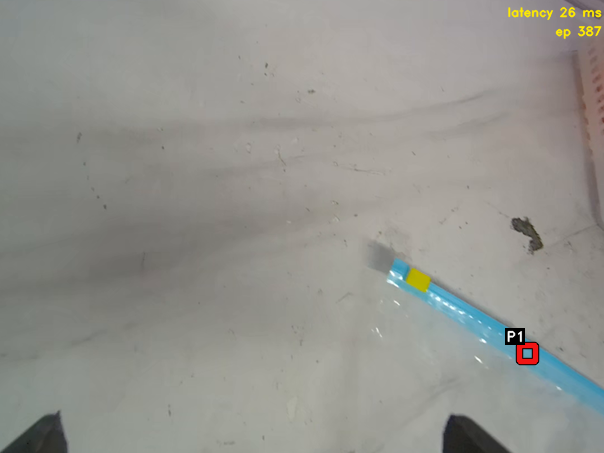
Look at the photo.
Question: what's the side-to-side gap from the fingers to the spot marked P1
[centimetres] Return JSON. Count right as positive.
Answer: {"right_cm": 18.3}

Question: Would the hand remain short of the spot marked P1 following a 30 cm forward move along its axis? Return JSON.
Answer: {"value": false}

